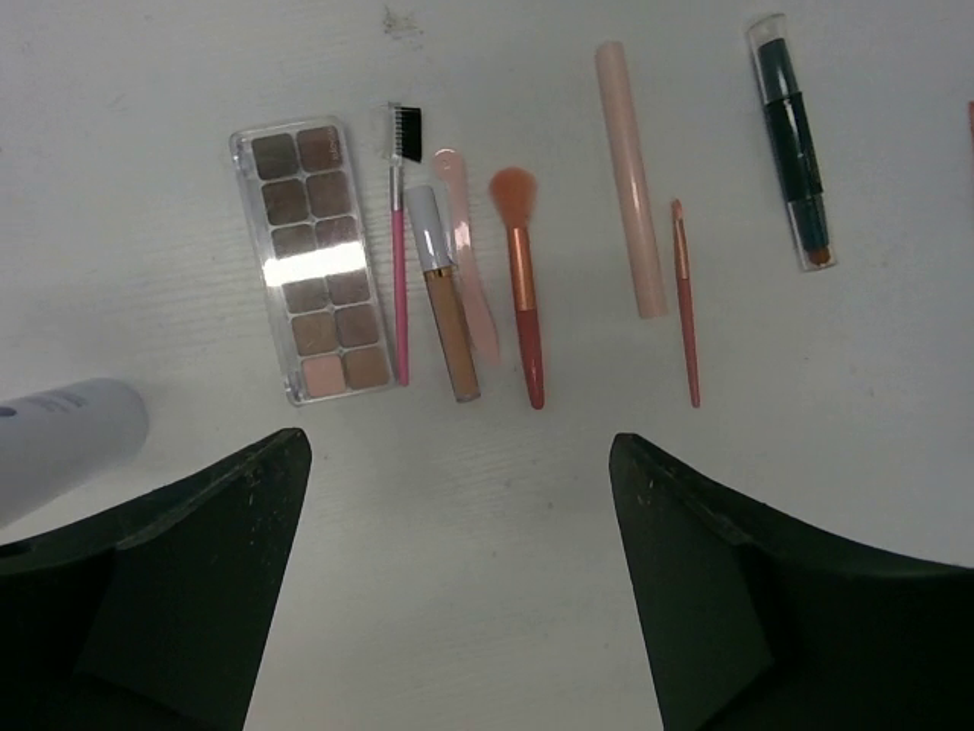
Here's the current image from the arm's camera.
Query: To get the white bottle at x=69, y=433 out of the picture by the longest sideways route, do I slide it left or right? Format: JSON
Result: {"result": "right"}
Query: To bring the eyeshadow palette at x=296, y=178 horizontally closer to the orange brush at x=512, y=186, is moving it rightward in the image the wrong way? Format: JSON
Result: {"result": "no"}
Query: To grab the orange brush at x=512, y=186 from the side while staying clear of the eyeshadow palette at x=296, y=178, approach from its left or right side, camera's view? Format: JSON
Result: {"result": "right"}
